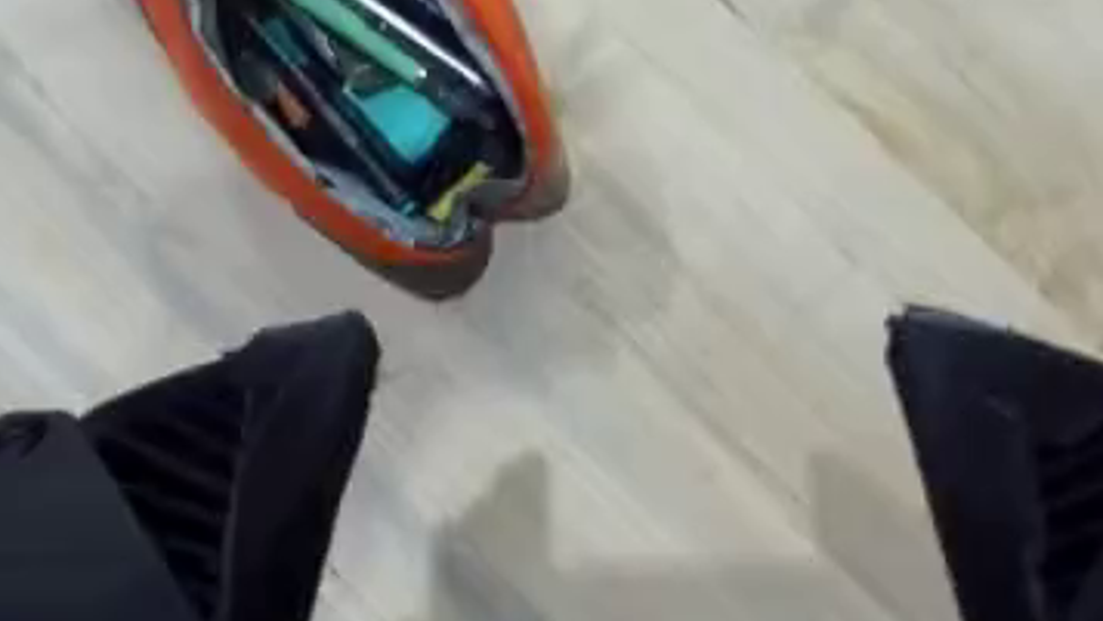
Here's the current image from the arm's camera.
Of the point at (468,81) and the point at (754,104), the point at (754,104) is lower.
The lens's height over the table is 443 millimetres.
